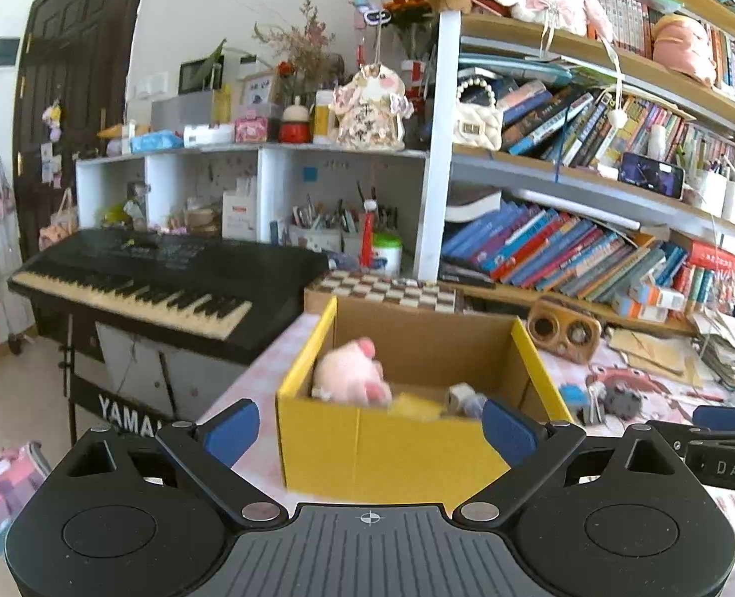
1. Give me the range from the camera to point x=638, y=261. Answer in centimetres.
~71.1cm
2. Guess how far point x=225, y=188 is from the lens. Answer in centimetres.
~111.2cm
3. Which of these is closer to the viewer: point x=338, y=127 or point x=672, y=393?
Point x=672, y=393
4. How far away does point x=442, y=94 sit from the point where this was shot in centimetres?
~62.6cm
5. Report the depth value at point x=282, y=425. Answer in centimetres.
~28.1cm
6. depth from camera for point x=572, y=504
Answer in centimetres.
~5.4cm
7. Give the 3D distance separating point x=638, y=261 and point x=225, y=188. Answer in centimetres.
~119.6cm
